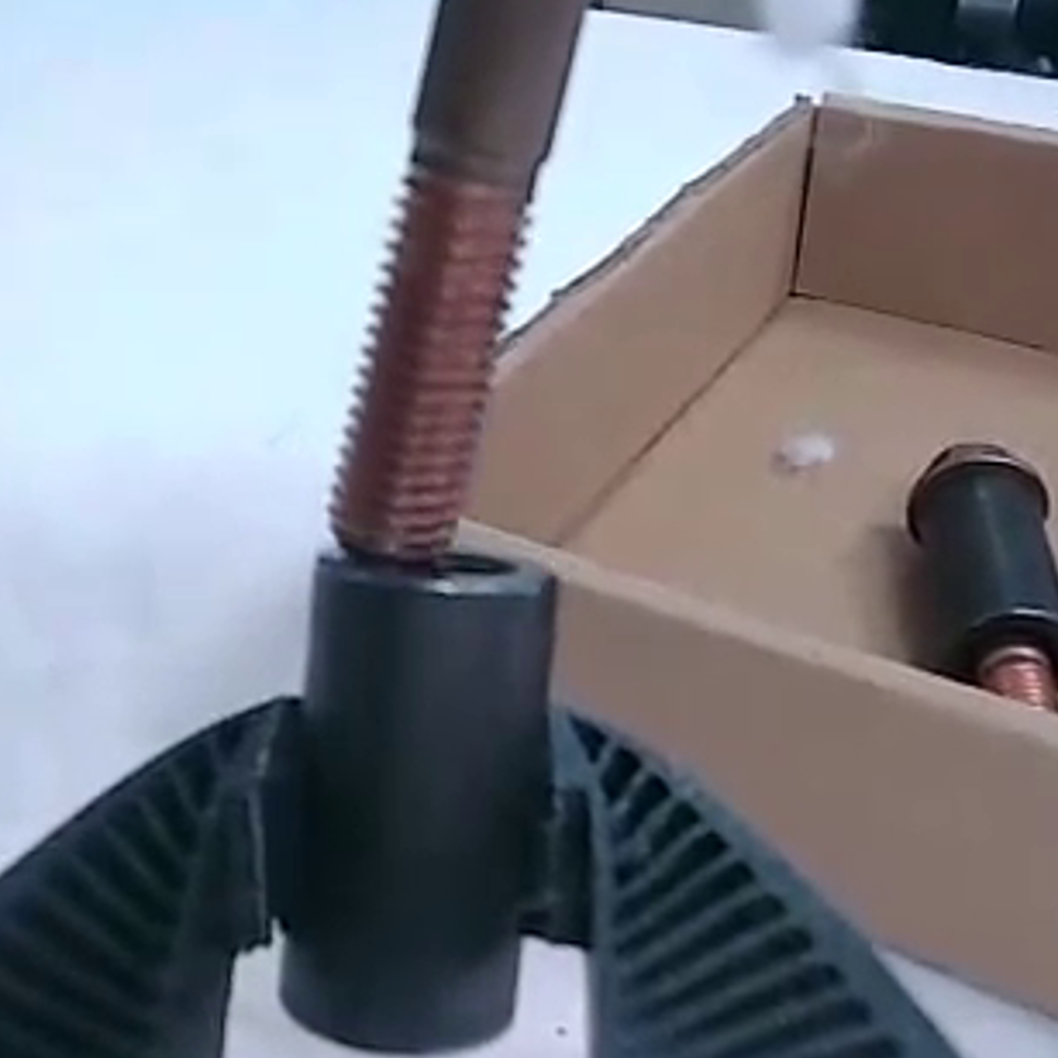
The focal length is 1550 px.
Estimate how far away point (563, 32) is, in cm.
11.1
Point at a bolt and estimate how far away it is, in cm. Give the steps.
Pixel: (977, 504)
Endpoints: (933, 594), (1057, 567)
Span in pixels = √((1057 − 933)² + (594 − 567)²) = 127 px
Real span ≈ 1.7 cm
Depth = focal length × real span / span in pixels = 1550 × 1.7 / 127 = 20.7 cm
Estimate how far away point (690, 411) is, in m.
0.281
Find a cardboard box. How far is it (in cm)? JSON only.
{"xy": [887, 280], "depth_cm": 29.8}
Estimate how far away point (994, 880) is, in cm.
17.1
